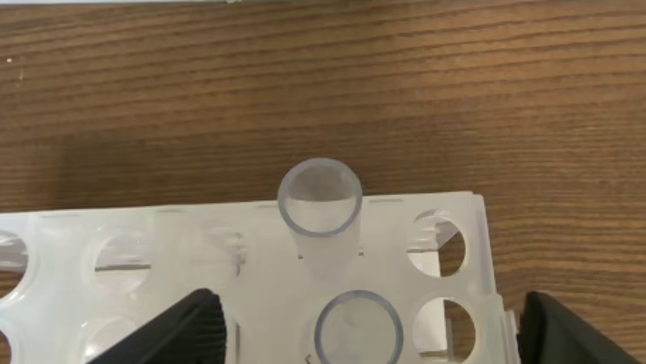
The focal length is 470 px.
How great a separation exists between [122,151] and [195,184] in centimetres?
4.1

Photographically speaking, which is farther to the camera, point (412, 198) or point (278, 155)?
point (278, 155)

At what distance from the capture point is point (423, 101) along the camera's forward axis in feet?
0.80

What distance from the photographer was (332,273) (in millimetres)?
129

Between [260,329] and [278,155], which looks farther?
[278,155]

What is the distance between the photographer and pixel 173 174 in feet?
0.77

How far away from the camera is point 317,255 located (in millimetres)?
130

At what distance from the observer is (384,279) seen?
0.420 feet

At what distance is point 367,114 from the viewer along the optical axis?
0.24 meters

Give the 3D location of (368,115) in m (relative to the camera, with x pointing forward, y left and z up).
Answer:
(0.242, -0.024, 0.035)

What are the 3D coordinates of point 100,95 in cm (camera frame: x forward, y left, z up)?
(25.1, 11.4, 4.4)

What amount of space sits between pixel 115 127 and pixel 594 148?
247mm

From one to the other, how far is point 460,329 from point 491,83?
131 mm

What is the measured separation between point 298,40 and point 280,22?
0.053ft

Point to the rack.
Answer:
[129,324]

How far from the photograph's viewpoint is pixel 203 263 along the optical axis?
131 millimetres

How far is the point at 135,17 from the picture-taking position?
10.46 inches
